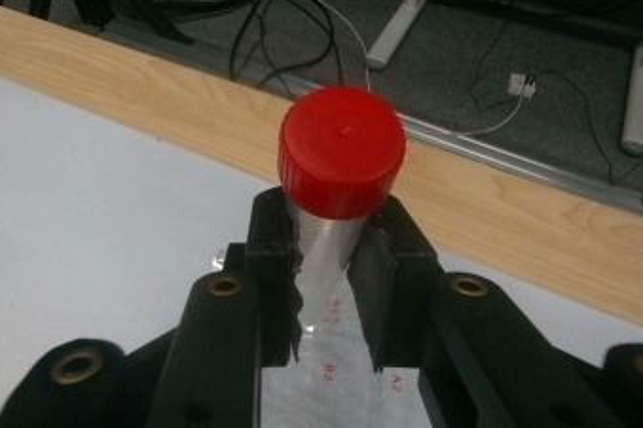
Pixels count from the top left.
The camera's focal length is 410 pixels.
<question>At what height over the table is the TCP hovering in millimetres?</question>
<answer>129mm</answer>
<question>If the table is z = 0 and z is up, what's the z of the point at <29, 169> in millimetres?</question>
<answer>0mm</answer>
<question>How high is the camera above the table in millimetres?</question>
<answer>226mm</answer>
